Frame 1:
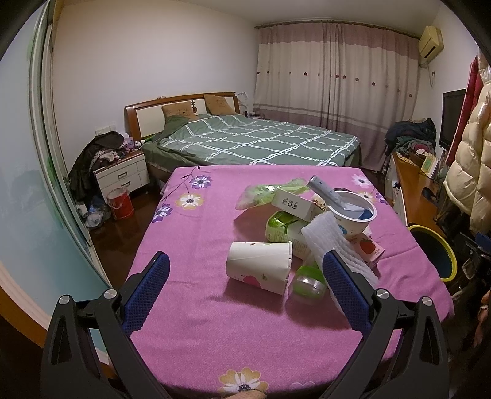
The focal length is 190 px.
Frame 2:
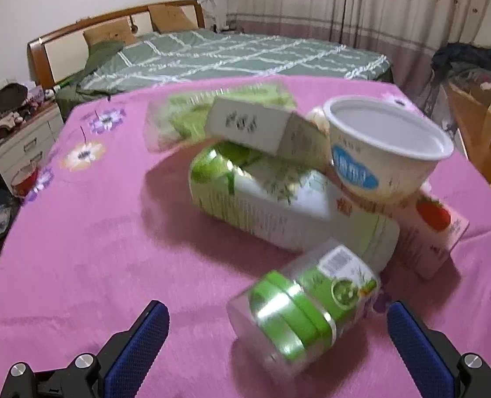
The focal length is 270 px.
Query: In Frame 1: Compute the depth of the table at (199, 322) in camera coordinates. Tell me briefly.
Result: That's 0.21 m.
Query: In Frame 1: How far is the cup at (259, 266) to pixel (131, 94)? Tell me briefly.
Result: approx 2.43 m
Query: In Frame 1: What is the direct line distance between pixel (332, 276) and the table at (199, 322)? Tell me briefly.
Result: Just about 0.20 m.
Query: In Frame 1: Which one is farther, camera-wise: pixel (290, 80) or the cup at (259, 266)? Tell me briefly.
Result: Looks like pixel (290, 80).
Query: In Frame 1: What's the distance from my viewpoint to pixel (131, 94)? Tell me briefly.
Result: 1.71 m.
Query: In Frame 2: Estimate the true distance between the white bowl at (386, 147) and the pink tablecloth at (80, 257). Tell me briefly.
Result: It's about 0.24 m.
